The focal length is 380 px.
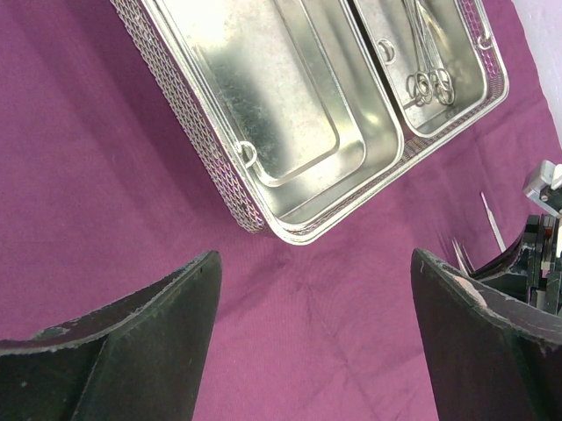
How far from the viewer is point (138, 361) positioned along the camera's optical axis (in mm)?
83

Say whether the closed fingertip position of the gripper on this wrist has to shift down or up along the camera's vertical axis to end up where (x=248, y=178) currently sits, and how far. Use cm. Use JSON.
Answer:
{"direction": "up", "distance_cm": 3.9}

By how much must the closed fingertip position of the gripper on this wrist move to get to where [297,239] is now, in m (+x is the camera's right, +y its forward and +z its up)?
(-0.002, 0.101, 0.000)

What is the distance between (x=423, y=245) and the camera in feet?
1.331

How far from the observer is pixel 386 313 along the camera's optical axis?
372 millimetres

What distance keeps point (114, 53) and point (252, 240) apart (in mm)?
166

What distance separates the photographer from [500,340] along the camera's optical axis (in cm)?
7.1

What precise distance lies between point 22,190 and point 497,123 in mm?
533

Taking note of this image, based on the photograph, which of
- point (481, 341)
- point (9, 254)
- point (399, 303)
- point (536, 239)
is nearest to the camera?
point (481, 341)

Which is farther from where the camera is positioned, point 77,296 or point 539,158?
point 539,158

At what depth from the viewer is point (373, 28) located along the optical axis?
0.387 m

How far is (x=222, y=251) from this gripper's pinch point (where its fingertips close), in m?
0.160

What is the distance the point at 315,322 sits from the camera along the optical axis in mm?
332

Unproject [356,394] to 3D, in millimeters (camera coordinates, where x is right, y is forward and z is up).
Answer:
(70, 345, -171)

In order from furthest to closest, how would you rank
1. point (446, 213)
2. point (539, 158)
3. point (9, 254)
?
point (539, 158) > point (446, 213) > point (9, 254)

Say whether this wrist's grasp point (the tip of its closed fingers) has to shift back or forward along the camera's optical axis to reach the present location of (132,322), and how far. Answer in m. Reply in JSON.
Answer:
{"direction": "back", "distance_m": 0.064}

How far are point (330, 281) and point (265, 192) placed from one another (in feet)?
0.338

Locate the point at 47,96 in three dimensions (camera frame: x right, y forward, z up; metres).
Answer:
(-0.146, 0.253, 0.072)

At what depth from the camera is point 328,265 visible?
0.343 metres

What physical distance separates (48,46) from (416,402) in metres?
0.438

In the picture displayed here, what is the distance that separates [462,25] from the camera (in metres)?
0.402

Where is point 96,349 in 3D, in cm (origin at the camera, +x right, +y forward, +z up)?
(-3.2, 6.9, -2.4)

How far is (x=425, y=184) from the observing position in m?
0.415

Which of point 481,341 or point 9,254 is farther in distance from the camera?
point 9,254

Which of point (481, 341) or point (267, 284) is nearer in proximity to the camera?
point (481, 341)

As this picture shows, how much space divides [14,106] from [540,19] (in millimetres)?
695

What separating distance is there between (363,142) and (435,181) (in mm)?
120
